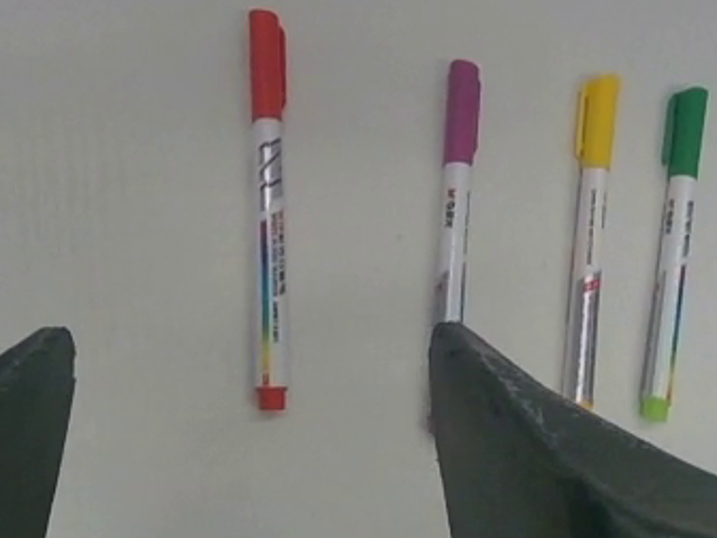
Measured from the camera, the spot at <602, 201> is 33 cm away.
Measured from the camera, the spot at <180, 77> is 29 cm away.
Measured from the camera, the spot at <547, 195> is 33 cm away.
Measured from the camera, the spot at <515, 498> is 10 cm away.
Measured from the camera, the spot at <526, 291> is 32 cm away.
